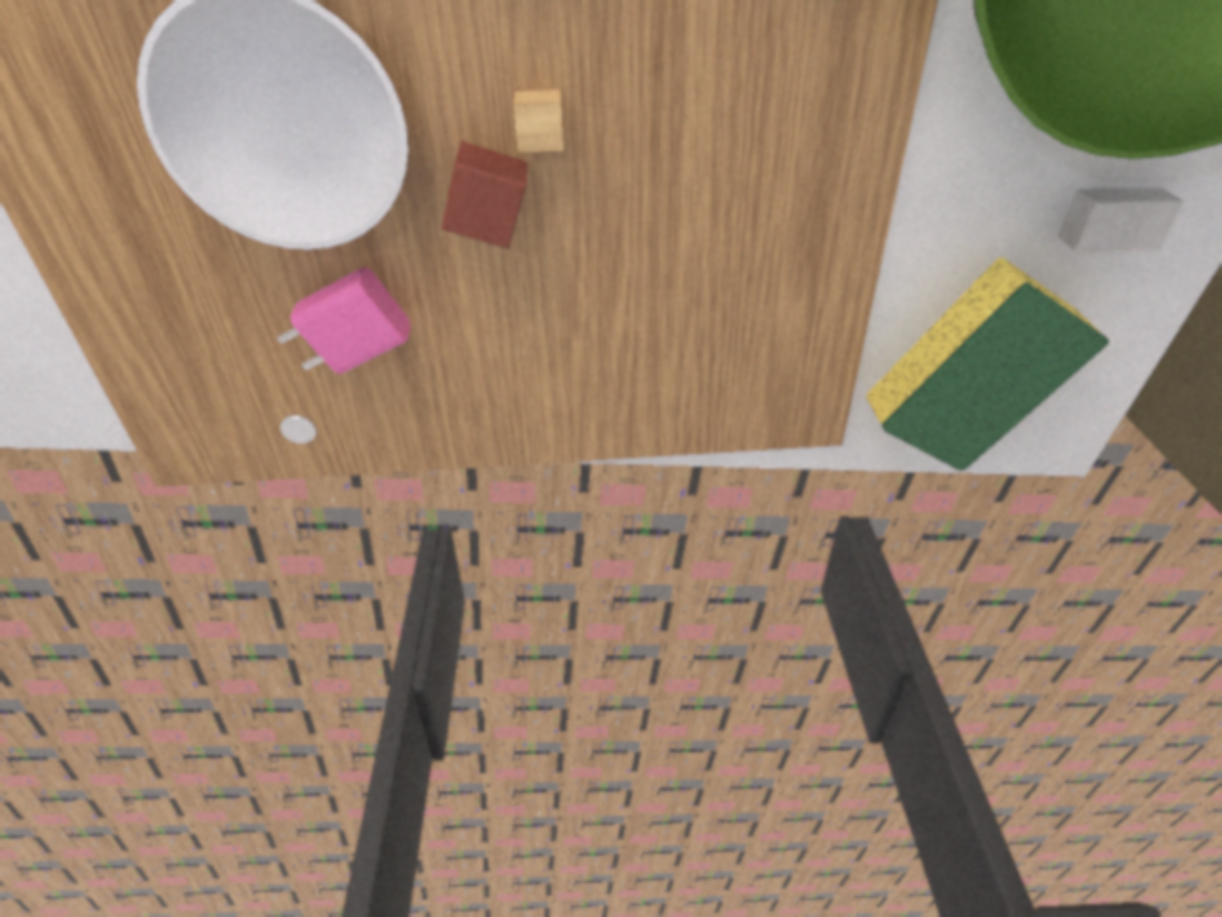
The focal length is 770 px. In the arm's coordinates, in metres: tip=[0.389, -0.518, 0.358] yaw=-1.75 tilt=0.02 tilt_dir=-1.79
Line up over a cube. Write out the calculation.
Cube: at (539, 121)
Where the gripper would land: (587, 113)
Gap right in the image ≈ -0.022 m
Gap up in the image ≈ 0.002 m
Image right, in the arm's axes = (cos(yaw), sin(yaw)) = (cos(-1.75), sin(-1.75)) = (-0.178, -0.984)
Image up, in the arm's axes = (-sin(yaw), cos(yaw)) = (0.984, -0.178)
Move = gap right × image right + gap up × image up = -0.022 × (-0.178, -0.984) + 0.002 × (0.984, -0.178) = (0.006, 0.021) m
New position = tip + move = (0.389, -0.518) + (0.006, 0.021) = (0.395, -0.497) m
Distance to move = √(0.006² + 0.021²) = 0.022 m
Lined up before moving (within 0.02 m)? 0.022 ≥ 0.02, so no
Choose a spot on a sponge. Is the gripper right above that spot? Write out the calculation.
Sponge: at (984, 367)
Where the gripper would land: (587, 113)
Gap right in the image ≈ 0.213 m
Gap up in the image ≈ -0.126 m
Image right, in the arm's axes = (cos(yaw), sin(yaw)) = (cos(-1.75), sin(-1.75)) = (-0.178, -0.984)
Image up, in the arm's axes = (-sin(yaw), cos(yaw)) = (0.984, -0.178)
Move = gap right × image right + gap up × image up = 0.213 × (-0.178, -0.984) + (-0.126) × (0.984, -0.178) = (-0.162, -0.187) m
New position = tip + move = (0.389, -0.518) + (-0.162, -0.187) = (0.227, -0.705) m
Distance to move = √((-0.162)² + (-0.187)²) = 0.247 m
Lined up (within 0.02 m)? 0.247 ≥ 0.02, so no
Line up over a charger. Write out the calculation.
Charger: at (348, 321)
Where the gripper would land: (587, 113)
Gap right in the image ≈ -0.124 m
Gap up in the image ≈ -0.092 m
Image right, in the arm's axes = (cos(yaw), sin(yaw)) = (cos(-1.75), sin(-1.75)) = (-0.178, -0.984)
Image up, in the arm's axes = (-sin(yaw), cos(yaw)) = (0.984, -0.178)
Move = gap right × image right + gap up × image up = -0.124 × (-0.178, -0.984) + (-0.092) × (0.984, -0.178) = (-0.068, 0.138) m
New position = tip + move = (0.389, -0.518) + (-0.068, 0.138) = (0.321, -0.380) m
Distance to move = √((-0.068)² + 0.138²) = 0.154 m
Lined up before moving (within 0.02 m)? 0.154 ≥ 0.02, so no
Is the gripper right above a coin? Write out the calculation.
Coin: at (298, 428)
Where the gripper would land: (587, 113)
Gap right in the image ≈ -0.175 m
Gap up in the image ≈ -0.174 m
Image right, in the arm's axes = (cos(yaw), sin(yaw)) = (cos(-1.75), sin(-1.75)) = (-0.178, -0.984)
Image up, in the arm's axes = (-sin(yaw), cos(yaw)) = (0.984, -0.178)
Move = gap right × image right + gap up × image up = -0.175 × (-0.178, -0.984) + (-0.174) × (0.984, -0.178) = (-0.140, 0.203) m
New position = tip + move = (0.389, -0.518) + (-0.140, 0.203) = (0.249, -0.315) m
Distance to move = √((-0.140)² + 0.203²) = 0.247 m
Lined up (within 0.02 m)? 0.247 ≥ 0.02, so no
